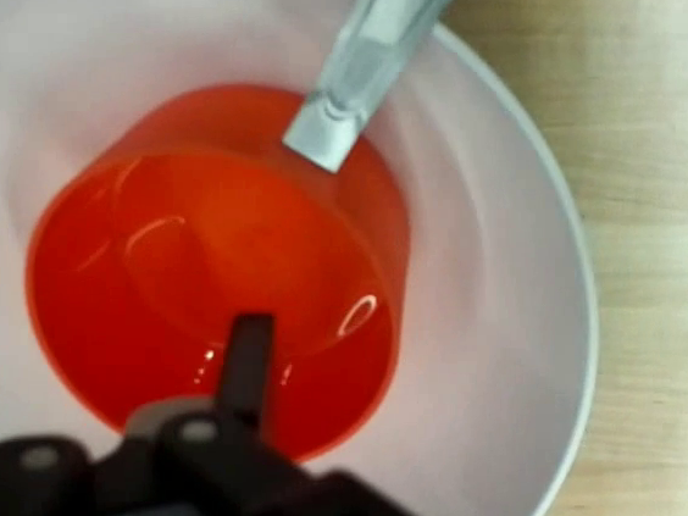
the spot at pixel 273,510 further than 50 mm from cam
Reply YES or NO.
YES
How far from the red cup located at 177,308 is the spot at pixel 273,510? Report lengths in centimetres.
Roughly 17.6 cm.
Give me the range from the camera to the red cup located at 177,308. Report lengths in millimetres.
264 mm or so.
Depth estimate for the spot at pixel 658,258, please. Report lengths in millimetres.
263 mm.
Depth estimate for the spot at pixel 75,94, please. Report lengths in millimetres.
Close to 237 mm.
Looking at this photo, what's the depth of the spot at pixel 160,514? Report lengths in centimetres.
Close to 11.0 cm.
